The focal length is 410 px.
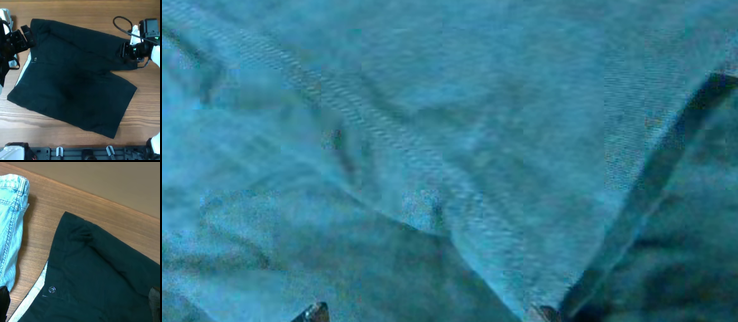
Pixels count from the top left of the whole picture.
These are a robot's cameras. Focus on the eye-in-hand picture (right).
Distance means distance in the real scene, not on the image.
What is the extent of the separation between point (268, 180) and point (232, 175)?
2.6 centimetres

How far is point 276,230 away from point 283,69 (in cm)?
8.0

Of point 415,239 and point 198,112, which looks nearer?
point 415,239

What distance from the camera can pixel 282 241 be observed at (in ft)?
0.651

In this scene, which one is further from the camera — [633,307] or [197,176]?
[197,176]

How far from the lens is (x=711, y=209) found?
0.135 meters

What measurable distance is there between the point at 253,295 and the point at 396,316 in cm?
7.7

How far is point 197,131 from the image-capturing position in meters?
0.222

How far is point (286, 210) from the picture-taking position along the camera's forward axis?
0.665 ft

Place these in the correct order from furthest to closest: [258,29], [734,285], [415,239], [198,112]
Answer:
[198,112]
[258,29]
[415,239]
[734,285]

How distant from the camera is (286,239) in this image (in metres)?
0.198

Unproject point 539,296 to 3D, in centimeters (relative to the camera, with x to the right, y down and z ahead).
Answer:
(2.7, 4.2, 12.5)

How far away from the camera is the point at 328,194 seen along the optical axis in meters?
0.193

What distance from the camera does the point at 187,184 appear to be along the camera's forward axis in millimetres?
229

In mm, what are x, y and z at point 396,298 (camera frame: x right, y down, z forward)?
(-22, 56, 163)

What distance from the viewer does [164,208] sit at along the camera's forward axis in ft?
0.769

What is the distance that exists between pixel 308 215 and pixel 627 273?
0.142 metres
